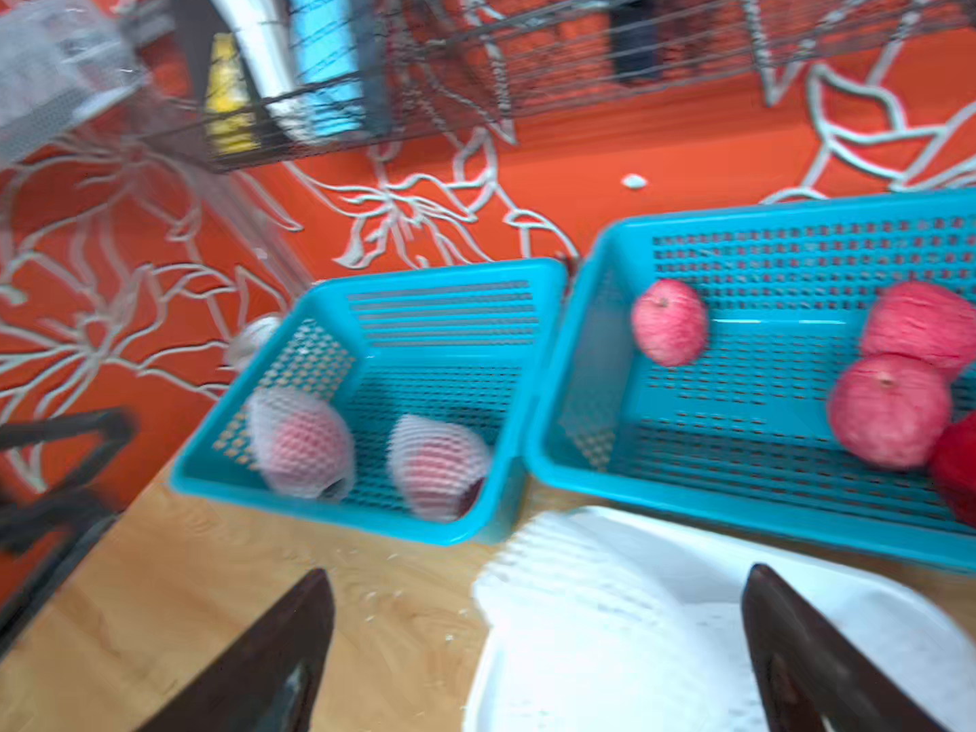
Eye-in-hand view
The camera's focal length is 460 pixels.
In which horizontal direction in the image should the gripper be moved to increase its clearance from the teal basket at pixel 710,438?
Left.

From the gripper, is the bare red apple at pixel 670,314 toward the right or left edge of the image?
Right.

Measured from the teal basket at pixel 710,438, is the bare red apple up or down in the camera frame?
Up.

